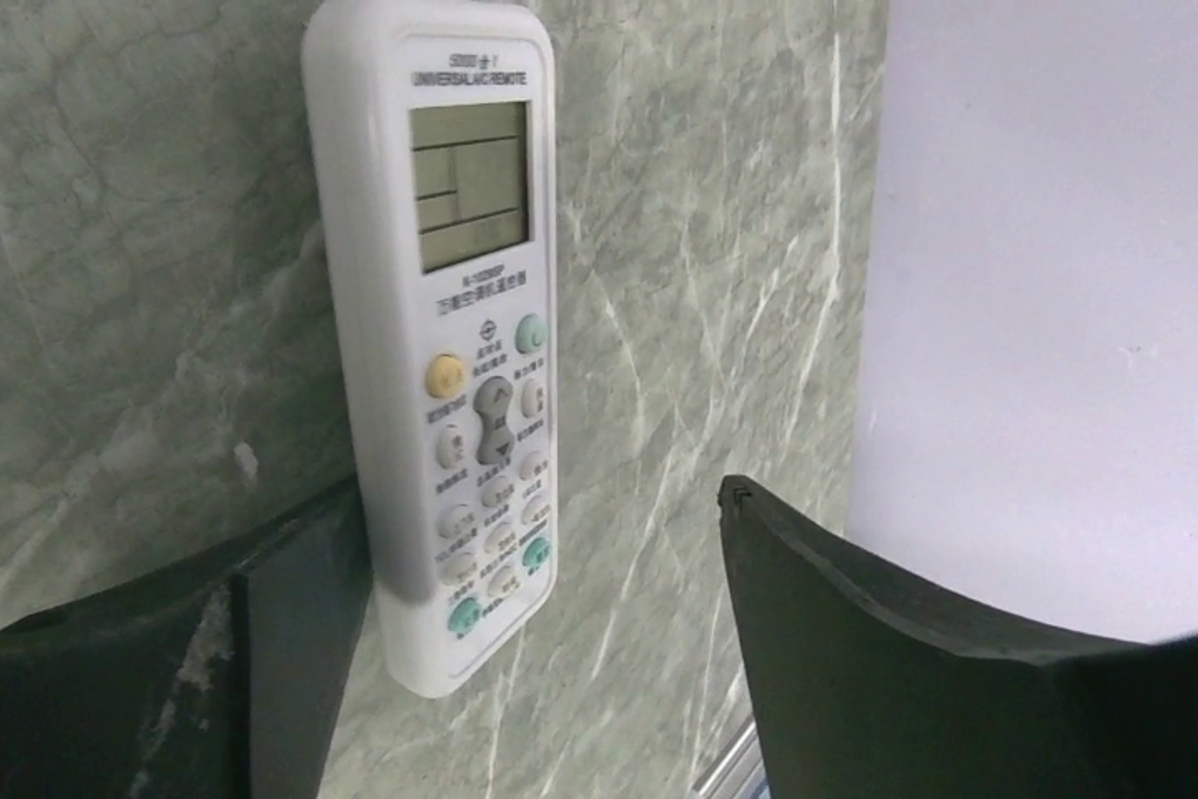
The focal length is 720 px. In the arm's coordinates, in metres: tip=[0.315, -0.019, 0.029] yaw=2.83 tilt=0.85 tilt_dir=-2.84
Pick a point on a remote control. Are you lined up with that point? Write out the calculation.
Remote control: pixel (426, 70)
Spot straight below the gripper: (525, 476)
Offset right in the image ≈ -0.020 m
Offset up in the image ≈ 0.079 m
Image right, in the arm's axes = (cos(yaw), sin(yaw)) = (cos(2.83), sin(2.83)) = (-0.952, 0.307)
Image up, in the arm's axes = (-sin(yaw), cos(yaw)) = (-0.307, -0.952)
Move = offset right * image right + offset up * image up = -0.020 * (-0.952, 0.307) + 0.079 * (-0.307, -0.952) = (-0.005, -0.081) m
Goal = tip + move = (0.315, -0.019) + (-0.005, -0.081) = (0.310, -0.100) m
Length of the move = sqrt((-0.005)^2 + (-0.081)^2) = 0.081 m
Lined up (within 0.02 m)? 0.081 >= 0.02, so no
